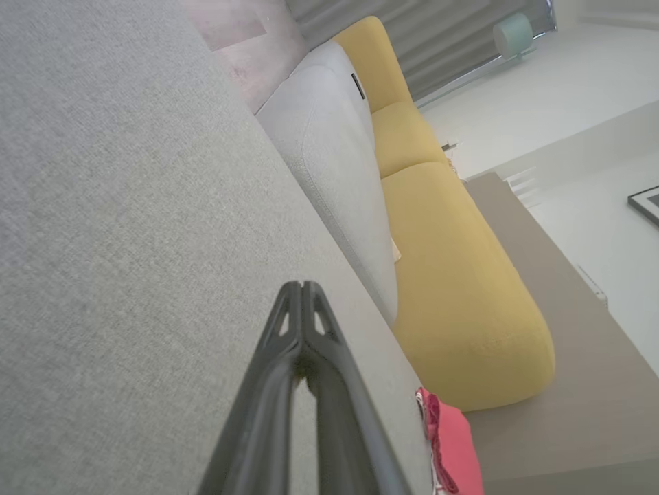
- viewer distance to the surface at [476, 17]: 324.4 centimetres.
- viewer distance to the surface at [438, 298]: 98.1 centimetres.
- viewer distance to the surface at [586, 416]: 83.7 centimetres.
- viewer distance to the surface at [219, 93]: 32.5 centimetres.
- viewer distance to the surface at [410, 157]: 180.8 centimetres.
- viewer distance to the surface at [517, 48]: 285.7 centimetres.
